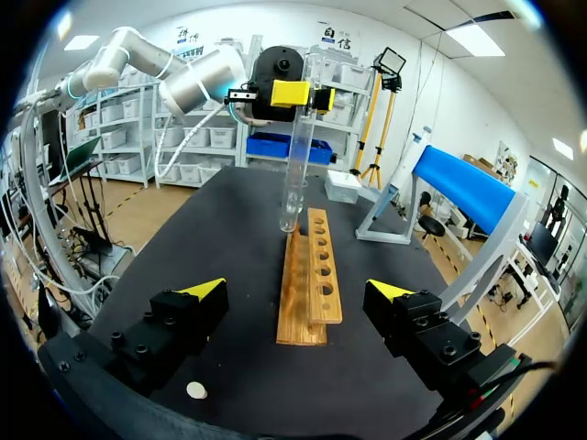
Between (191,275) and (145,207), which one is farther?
(145,207)

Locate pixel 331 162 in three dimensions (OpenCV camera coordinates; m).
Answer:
(0.357, -0.550, 1.959)

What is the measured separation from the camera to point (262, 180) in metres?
0.708

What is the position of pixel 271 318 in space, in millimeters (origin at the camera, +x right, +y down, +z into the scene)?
(-39, 152, 255)

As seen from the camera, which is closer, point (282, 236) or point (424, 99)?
point (282, 236)

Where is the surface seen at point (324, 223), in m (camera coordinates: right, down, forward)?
(0.048, 0.014, 0.343)

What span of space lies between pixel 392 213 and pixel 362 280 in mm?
373

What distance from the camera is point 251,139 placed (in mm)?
1765

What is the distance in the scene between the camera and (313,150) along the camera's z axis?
70.69 inches

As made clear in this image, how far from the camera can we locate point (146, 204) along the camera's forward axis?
168.5 cm

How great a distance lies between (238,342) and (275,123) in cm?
237.6

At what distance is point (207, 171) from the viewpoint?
6.327 ft

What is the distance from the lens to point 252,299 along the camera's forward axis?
0.917 ft

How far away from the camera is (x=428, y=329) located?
4.8cm

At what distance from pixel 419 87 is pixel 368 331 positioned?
287.6 cm

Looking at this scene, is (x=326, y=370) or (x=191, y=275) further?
(x=191, y=275)

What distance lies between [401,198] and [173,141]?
123.93 inches

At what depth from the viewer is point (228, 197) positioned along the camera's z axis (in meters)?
0.554

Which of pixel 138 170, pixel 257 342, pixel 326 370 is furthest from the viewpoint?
pixel 138 170

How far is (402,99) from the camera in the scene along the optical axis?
6.270 feet

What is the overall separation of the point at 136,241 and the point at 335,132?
245.0cm

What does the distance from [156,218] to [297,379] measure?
1.935 m

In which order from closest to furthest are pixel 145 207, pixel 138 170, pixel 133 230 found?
pixel 133 230 → pixel 145 207 → pixel 138 170
